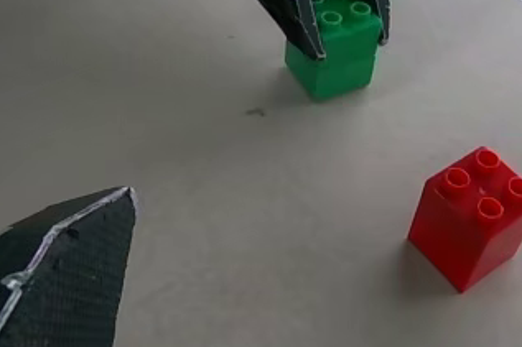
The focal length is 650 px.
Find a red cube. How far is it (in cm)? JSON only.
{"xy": [478, 208], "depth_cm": 21.0}
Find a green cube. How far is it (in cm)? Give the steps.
Position in the image: (351, 27)
Edges: (311, 98), (359, 1)
Apparent span = √((359 − 311)² + (98 − 1)²) = 108 px
Actual span ≈ 4.8 cm
Depth = focal length × actual span / apparent span = 650 × 4.8 / 108 = 28.9 cm
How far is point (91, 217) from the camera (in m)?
0.085
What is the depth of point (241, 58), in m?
0.309
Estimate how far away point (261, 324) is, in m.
0.219
